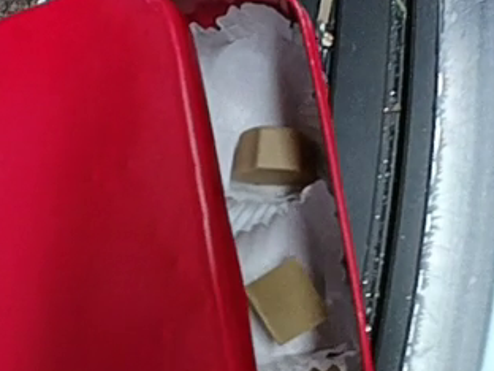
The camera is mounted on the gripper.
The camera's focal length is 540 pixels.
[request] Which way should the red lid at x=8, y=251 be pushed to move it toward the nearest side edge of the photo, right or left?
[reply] left
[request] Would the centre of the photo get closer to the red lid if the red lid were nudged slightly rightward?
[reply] yes
